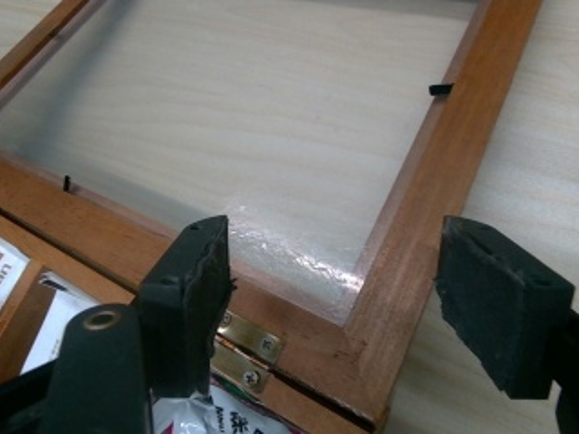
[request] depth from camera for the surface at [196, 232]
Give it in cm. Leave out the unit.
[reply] 9.0
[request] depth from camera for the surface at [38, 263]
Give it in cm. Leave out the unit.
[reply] 14.5
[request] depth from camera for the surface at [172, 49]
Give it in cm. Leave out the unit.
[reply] 23.6
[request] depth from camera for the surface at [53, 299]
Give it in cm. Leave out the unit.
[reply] 15.0
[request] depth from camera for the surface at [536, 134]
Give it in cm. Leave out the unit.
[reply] 15.2
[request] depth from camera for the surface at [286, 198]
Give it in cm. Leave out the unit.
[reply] 18.0
